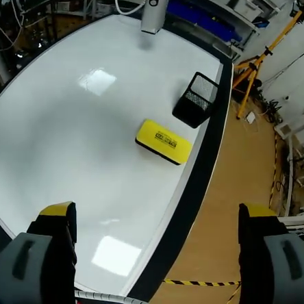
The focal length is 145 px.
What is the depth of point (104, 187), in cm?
24.4
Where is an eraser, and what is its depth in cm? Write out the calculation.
Pixel: (164, 140)
Opposite edges: (139, 128), (188, 156)
Size in pixels = √((188 − 139)² + (156 − 128)²) = 56 px
Actual size ≈ 11.2 cm
Depth = focal length × actual size / size in pixels = 145 × 11.2 / 56 = 29.0 cm
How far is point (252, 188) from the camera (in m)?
1.31
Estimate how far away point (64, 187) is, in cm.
22.0
